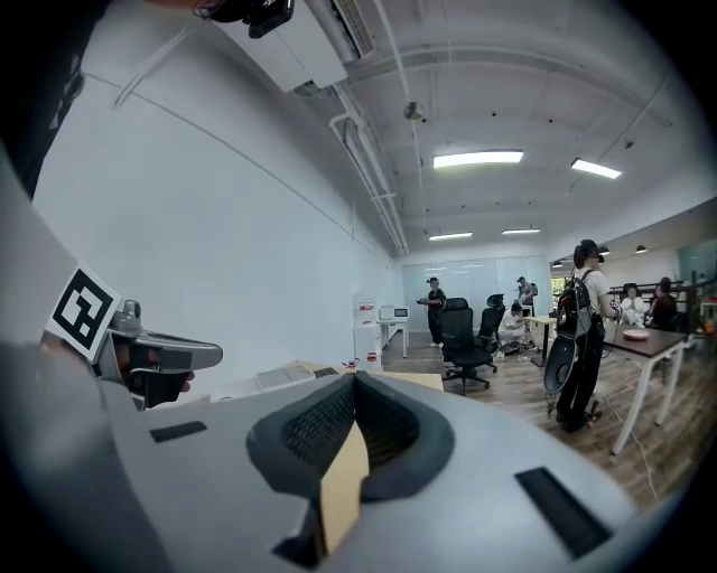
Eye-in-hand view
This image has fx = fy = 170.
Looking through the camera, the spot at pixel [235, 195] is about 766 mm away.
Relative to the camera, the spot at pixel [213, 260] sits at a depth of 669 mm.
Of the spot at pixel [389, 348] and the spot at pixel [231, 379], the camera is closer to the spot at pixel [231, 379].
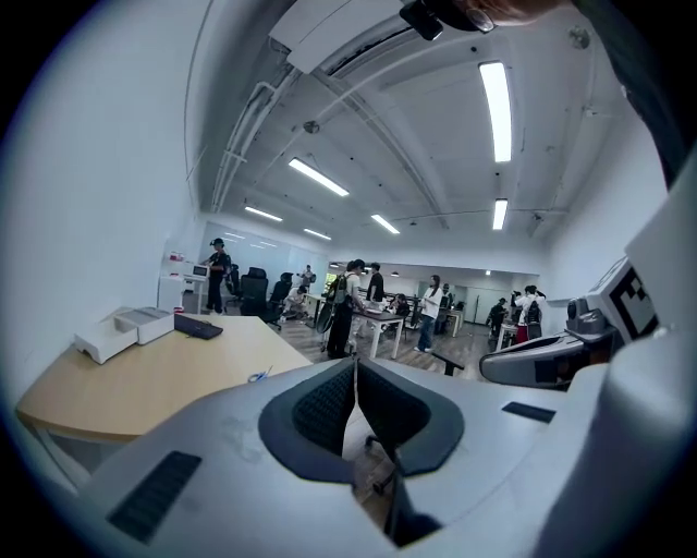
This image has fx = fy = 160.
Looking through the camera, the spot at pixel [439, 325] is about 4639 mm away.
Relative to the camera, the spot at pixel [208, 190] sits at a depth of 3267 mm.
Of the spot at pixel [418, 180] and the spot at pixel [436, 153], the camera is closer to the spot at pixel [436, 153].
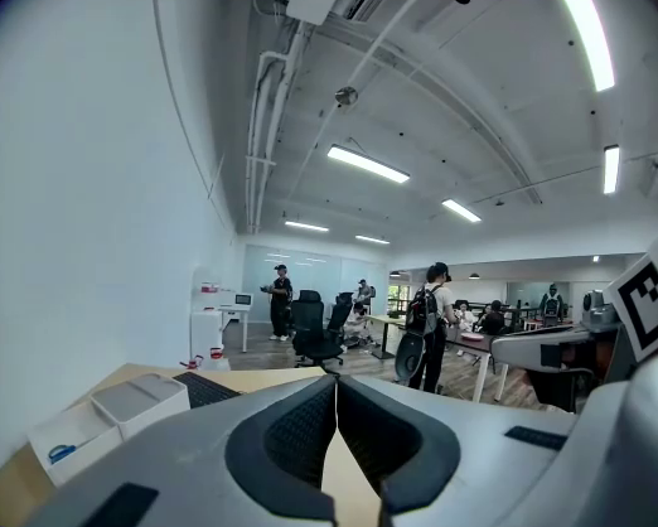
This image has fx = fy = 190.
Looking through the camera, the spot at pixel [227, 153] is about 2211 mm away.
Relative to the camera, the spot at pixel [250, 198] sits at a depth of 3096 mm.
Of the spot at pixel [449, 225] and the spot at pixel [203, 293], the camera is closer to the spot at pixel [203, 293].
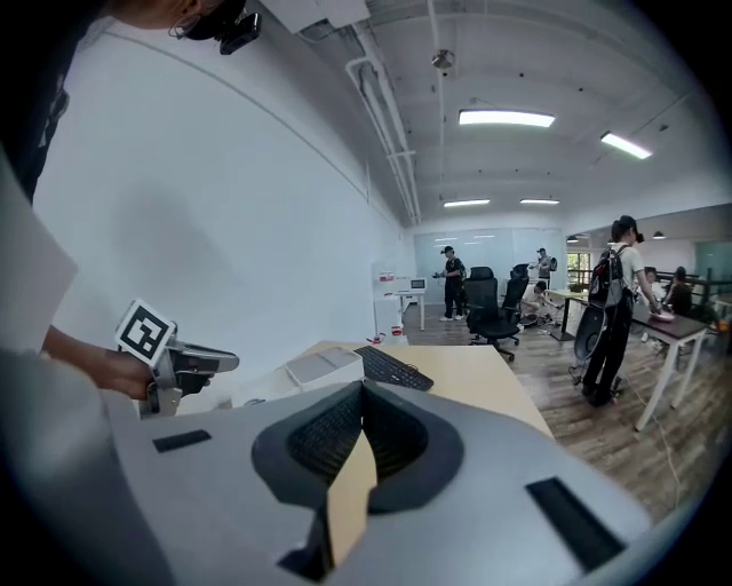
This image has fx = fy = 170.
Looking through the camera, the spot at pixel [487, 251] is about 4254 mm away.
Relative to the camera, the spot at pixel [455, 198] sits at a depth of 4203 mm.
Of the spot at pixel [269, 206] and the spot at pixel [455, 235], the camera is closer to the spot at pixel [269, 206].
